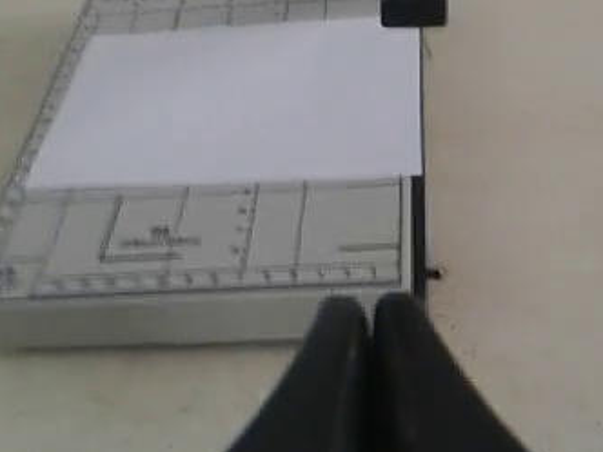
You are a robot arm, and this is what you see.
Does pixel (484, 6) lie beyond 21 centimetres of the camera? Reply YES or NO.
YES
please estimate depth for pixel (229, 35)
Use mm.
approx. 436 millimetres
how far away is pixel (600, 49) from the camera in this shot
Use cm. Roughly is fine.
approx. 43 centimetres
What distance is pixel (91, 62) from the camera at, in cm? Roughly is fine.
approx. 44 centimetres
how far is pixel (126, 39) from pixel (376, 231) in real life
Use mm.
approx. 183 millimetres
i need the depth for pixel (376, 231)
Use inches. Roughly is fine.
approx. 13 inches
